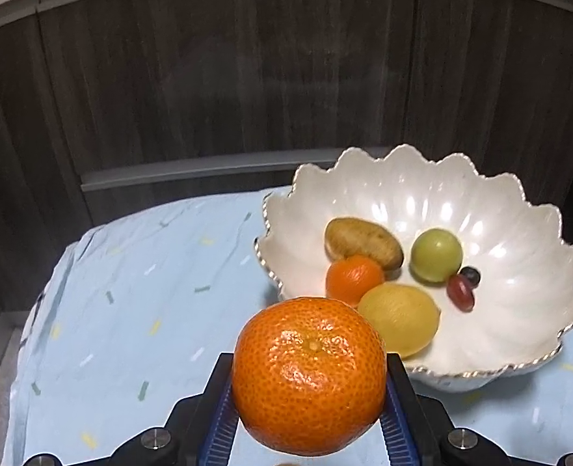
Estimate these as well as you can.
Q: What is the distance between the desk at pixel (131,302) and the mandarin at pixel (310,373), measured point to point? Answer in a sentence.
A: The direct distance between the desk at pixel (131,302) and the mandarin at pixel (310,373) works out to 11.4 inches.
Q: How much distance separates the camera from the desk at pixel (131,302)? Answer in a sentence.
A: Relative to the camera, the desk at pixel (131,302) sits at a depth of 13.4 inches.
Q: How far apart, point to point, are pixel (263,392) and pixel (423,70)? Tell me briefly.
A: Straight-line distance, pixel (263,392) to pixel (423,70): 24.8 inches.
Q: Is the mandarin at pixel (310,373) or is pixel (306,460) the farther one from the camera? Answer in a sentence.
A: Ranking the mandarin at pixel (310,373) and pixel (306,460) by depth, the farther comes out as pixel (306,460).
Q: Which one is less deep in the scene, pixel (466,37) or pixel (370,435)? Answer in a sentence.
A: Pixel (466,37) and pixel (370,435) differ in depth, and the closer of them is pixel (370,435).
